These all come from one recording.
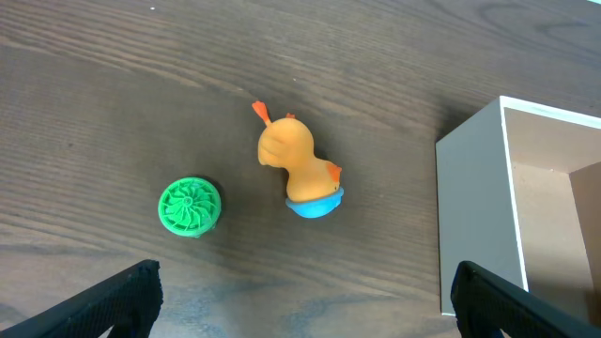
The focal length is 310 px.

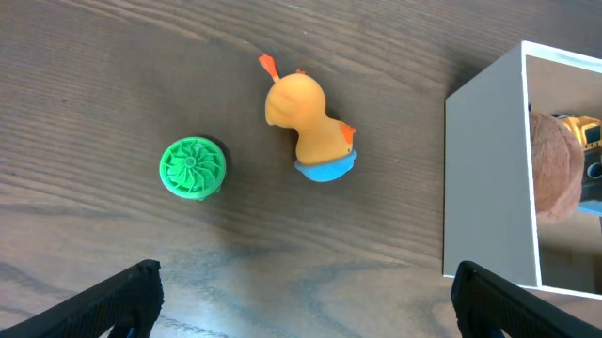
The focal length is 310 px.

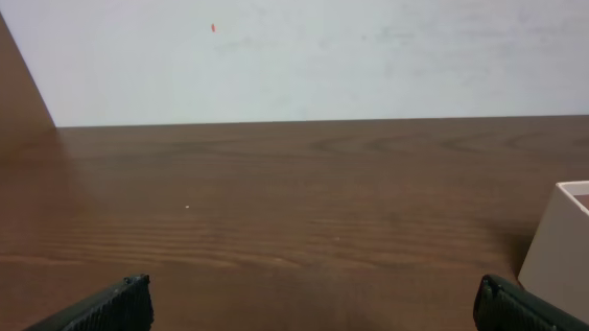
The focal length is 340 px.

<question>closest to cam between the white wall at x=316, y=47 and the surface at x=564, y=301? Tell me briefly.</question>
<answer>The surface at x=564, y=301 sits closer.</answer>
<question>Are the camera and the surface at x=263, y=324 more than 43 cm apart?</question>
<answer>no</answer>
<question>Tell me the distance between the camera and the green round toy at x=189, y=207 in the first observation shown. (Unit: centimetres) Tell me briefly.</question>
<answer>I'd say 25.7 cm.</answer>
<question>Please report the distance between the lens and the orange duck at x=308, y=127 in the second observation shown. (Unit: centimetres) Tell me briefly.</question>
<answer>Roughly 25.3 cm.</answer>
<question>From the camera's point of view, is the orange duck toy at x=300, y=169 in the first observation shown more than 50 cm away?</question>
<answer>no</answer>
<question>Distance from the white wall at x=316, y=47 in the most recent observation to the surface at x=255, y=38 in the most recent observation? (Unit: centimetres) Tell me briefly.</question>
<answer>It's about 9.9 cm.</answer>
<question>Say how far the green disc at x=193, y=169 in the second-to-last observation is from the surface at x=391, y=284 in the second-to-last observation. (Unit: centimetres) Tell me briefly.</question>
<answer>Somewhere around 20.0 cm.</answer>
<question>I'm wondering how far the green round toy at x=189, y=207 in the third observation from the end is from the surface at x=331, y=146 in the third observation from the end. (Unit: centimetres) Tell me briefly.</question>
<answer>Around 15.9 cm.</answer>
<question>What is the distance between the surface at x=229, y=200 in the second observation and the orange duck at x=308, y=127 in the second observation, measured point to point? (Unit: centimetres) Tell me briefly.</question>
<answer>That's roughly 9.5 cm.</answer>
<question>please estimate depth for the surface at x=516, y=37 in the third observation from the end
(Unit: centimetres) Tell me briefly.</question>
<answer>About 45.5 cm.</answer>
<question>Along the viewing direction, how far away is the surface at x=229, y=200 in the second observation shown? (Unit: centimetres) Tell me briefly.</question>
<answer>27.0 cm or so.</answer>
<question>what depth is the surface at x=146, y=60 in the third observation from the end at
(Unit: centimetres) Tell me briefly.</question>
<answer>About 33.2 cm.</answer>
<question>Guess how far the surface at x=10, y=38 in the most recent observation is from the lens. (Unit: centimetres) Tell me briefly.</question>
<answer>Roughly 59.3 cm.</answer>
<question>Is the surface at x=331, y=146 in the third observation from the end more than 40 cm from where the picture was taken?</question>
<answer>no</answer>
